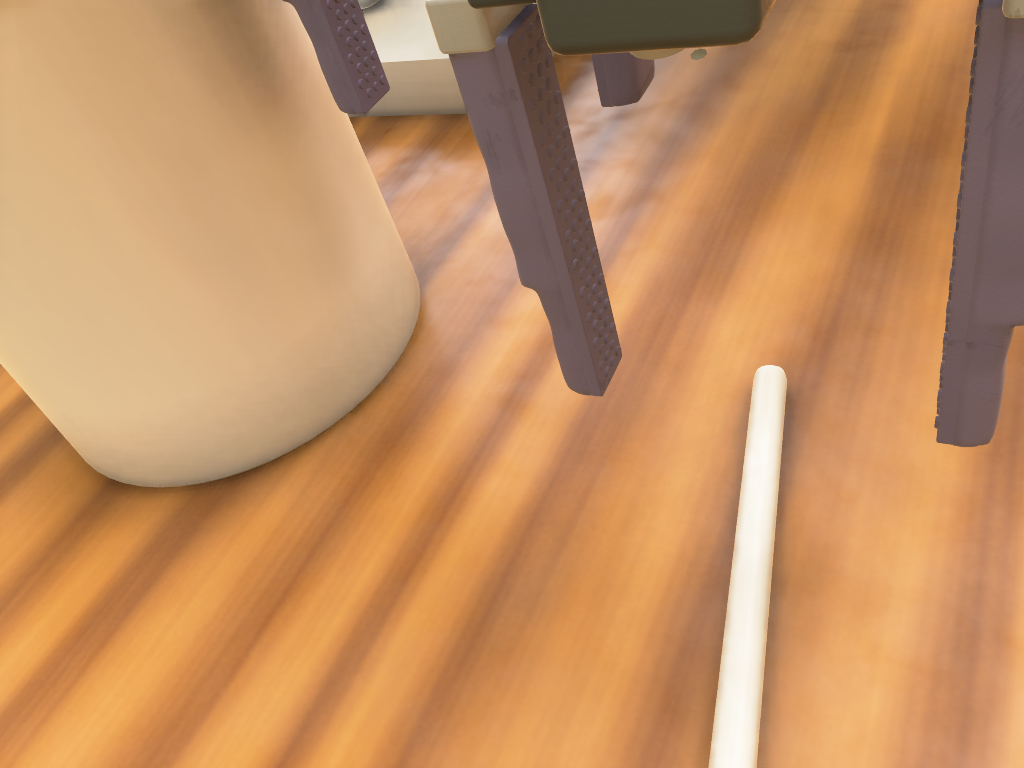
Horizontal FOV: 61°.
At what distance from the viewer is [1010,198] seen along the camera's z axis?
5.80 inches

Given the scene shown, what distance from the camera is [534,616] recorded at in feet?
0.850

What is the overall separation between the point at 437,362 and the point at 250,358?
0.079m

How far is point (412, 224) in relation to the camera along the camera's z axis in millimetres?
443

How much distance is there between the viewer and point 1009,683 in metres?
0.211

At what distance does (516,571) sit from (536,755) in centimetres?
5.9

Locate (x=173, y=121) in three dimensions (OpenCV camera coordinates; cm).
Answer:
(-10.2, -7.9, 26.0)

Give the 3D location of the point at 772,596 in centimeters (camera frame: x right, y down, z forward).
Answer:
(7.4, 6.0, 24.4)

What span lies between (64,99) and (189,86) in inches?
1.38

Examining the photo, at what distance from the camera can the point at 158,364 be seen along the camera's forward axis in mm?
299

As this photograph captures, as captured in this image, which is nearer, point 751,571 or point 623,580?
point 751,571

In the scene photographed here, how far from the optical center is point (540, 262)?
0.205 meters

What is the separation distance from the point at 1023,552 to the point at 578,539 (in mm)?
125

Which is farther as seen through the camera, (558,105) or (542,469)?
(542,469)

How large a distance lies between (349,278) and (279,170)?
0.171ft

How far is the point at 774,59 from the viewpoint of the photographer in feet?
1.542

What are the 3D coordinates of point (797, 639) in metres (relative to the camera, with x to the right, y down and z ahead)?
(0.077, 0.069, 0.233)

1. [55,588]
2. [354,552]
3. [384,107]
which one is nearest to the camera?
[354,552]

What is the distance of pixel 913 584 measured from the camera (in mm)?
236

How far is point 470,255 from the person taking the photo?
16.09 inches

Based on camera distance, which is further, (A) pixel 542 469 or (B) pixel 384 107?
(B) pixel 384 107

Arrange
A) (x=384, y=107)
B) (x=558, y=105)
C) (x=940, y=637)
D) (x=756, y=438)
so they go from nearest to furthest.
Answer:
(x=558, y=105)
(x=940, y=637)
(x=756, y=438)
(x=384, y=107)

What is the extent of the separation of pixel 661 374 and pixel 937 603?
12.3cm
